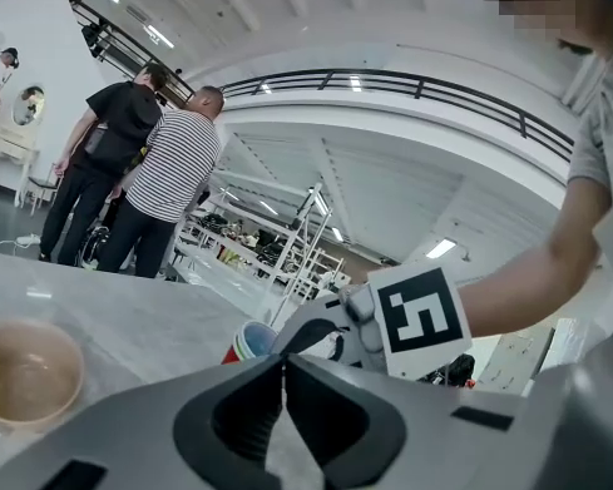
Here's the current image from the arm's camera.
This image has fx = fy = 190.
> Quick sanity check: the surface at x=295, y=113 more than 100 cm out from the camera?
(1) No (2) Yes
(2) Yes
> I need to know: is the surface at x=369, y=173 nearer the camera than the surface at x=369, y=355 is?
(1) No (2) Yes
(1) No
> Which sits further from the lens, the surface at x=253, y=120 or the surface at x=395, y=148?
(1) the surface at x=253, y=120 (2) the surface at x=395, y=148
(1) the surface at x=253, y=120
